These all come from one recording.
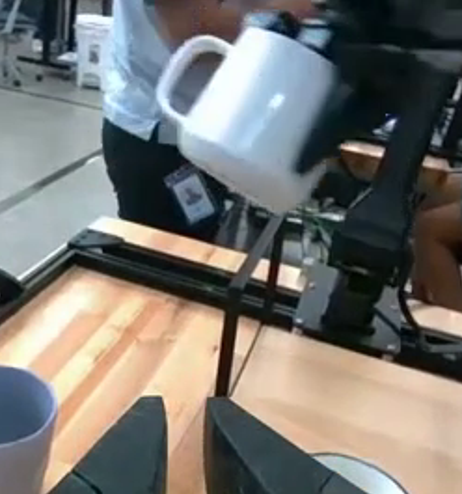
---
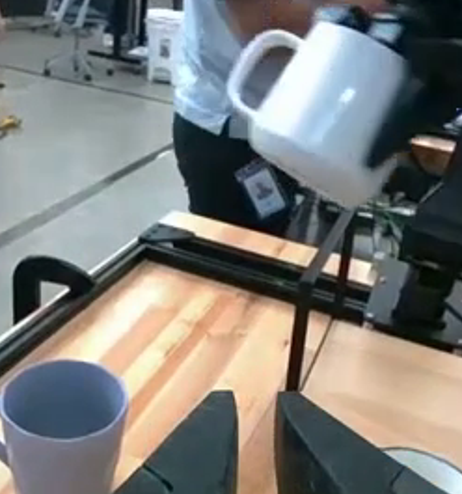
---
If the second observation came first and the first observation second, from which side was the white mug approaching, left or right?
right

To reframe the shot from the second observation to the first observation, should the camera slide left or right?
right

